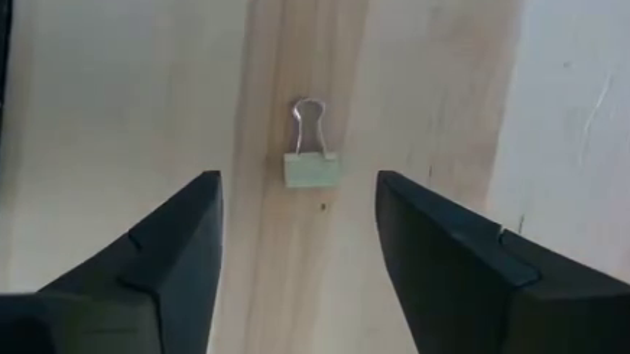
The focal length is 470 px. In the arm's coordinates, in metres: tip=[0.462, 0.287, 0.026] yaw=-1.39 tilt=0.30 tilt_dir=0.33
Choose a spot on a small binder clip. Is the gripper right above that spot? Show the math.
Small binder clip: pixel (309, 159)
Going straight down, the gripper lands at: (306, 173)
Gap right in the picture ~ 0.002 m
Gap up in the picture ~ 0.004 m
Picture right, in the arm's axes = (cos(yaw), sin(yaw)) = (cos(-1.39), sin(-1.39)) = (0.180, -0.984)
Picture up, in the arm's axes = (-sin(yaw), cos(yaw)) = (0.984, 0.180)
Move = gap right * picture right + gap up * picture up = 0.002 * (0.180, -0.984) + 0.004 * (0.984, 0.180) = (0.004, -0.001) m
New position = tip + move = (0.462, 0.287) + (0.004, -0.001) = (0.466, 0.286) m
Length of the move = sqrt(0.004**2 + (-0.001)**2) = 0.004 m
Lined up (within 0.02 m)? 0.004 < 0.02, so yes
